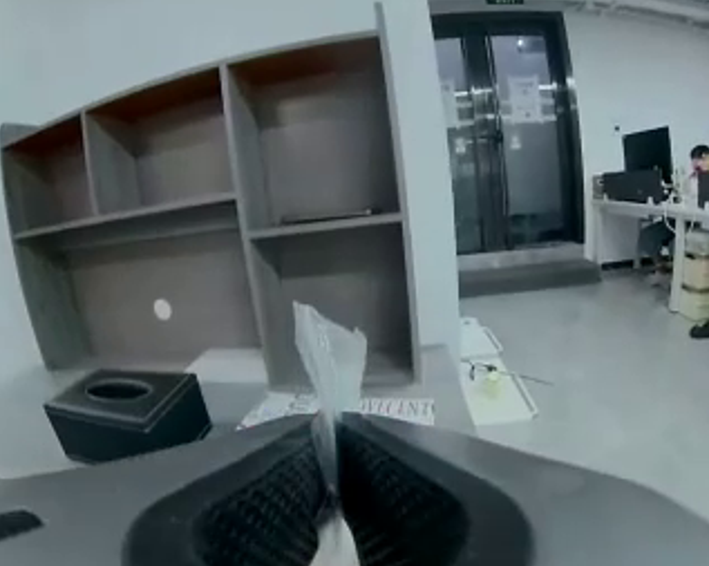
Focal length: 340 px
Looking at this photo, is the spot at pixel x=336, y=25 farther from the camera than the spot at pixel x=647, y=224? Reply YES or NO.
NO
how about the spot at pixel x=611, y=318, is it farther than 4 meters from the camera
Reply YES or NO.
NO
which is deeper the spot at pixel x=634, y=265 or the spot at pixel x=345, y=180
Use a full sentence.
Of the spot at pixel x=634, y=265 and the spot at pixel x=345, y=180, the one farther from the camera is the spot at pixel x=634, y=265.
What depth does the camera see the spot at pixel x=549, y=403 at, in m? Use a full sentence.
In this image, the depth of the spot at pixel x=549, y=403 is roughly 1.5 meters.
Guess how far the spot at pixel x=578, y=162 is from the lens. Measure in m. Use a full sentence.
The camera's distance to the spot at pixel x=578, y=162 comes out to 3.0 meters.
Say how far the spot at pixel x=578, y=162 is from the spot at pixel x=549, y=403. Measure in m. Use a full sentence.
A string stretched from the spot at pixel x=578, y=162 to the spot at pixel x=549, y=403 would measure 2.6 meters.
